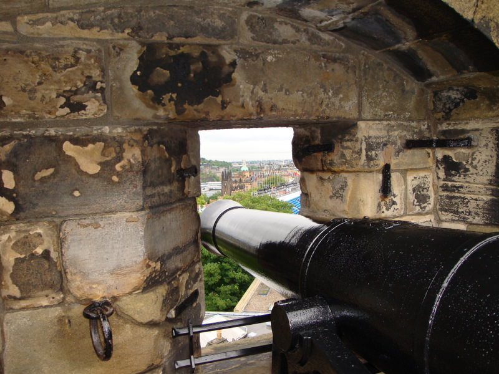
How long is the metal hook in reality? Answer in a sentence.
Lengthwise, the metal hook comes in at around 0.24 m.
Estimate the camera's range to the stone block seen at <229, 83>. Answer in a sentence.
From where the picture was taken, the stone block seen at <229, 83> is about 2.42 m away.
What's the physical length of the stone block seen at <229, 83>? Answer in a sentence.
The actual length of the stone block seen at <229, 83> is close to 1.11 m.
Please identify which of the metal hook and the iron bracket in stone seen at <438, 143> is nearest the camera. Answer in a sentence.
Comparing the metal hook and the iron bracket in stone seen at <438, 143>, the smaller distance from the camera belongs to the metal hook.
